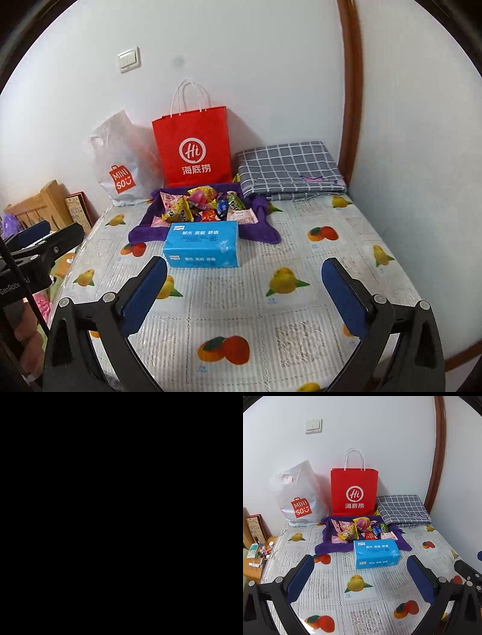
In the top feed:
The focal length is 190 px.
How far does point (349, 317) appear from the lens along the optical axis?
67 millimetres

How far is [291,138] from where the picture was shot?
65.7 centimetres

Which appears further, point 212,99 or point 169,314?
point 212,99

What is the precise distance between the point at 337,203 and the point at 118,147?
2.297 feet

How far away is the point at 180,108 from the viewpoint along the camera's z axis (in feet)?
1.808

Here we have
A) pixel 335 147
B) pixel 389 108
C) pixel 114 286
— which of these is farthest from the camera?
pixel 335 147

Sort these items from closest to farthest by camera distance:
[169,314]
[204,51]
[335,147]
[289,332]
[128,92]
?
[289,332] < [169,314] < [204,51] < [128,92] < [335,147]

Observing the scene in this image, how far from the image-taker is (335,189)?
0.549m

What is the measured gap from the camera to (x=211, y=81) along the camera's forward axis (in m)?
0.509

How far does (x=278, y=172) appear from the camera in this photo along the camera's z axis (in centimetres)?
59.2

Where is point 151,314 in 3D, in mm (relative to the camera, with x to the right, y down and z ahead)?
(-176, 206, 273)

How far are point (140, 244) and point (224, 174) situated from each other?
339 mm

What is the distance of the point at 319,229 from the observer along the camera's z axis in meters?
0.446

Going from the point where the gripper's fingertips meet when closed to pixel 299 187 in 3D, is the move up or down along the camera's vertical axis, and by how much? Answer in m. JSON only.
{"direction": "up", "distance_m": 0.089}

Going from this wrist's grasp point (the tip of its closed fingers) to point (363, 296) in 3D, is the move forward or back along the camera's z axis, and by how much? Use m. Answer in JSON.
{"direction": "back", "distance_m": 0.064}

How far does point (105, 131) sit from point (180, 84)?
29.0cm

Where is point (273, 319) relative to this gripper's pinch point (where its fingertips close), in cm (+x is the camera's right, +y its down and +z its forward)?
(4.6, 15.8, 14.1)

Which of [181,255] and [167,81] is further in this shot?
[167,81]

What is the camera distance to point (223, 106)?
22.38 inches

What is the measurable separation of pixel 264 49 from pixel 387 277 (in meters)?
0.731

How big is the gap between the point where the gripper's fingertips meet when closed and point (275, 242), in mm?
299

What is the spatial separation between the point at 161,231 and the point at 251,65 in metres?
0.578

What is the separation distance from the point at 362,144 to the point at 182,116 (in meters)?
0.642

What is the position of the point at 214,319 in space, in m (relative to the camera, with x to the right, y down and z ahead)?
(-0.053, 0.197, 0.274)

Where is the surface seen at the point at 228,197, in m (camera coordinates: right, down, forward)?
(-0.045, -0.021, 0.498)

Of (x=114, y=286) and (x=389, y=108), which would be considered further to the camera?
(x=389, y=108)

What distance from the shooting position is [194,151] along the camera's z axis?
540mm
